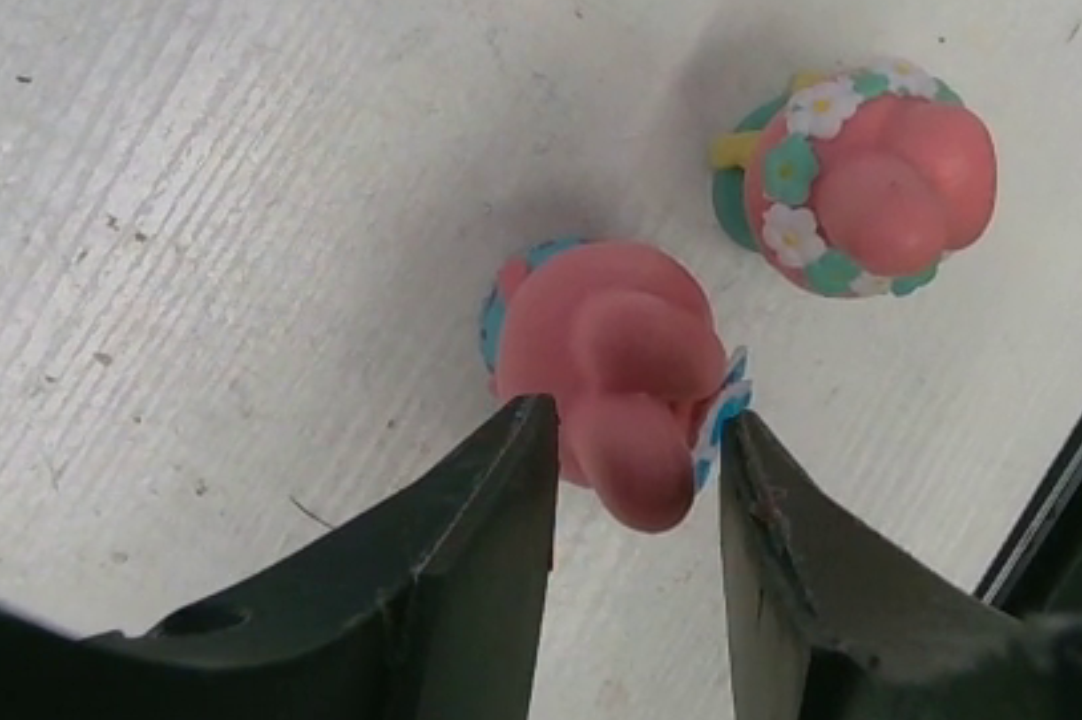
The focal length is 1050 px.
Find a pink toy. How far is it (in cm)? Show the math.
Position in the image: (854, 179)
Opposite edges: (767, 260), (955, 95)
Size in the image = sqrt((955 - 767)^2 + (260 - 95)^2) = 250 px
True size ≈ 4.2 cm
Distance from the camera = focal length * true size / size in the image = 1050 * 4.2 / 250 = 17.6 cm
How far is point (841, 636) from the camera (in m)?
0.072
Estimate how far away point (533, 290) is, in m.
0.176
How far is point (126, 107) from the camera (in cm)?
19.4
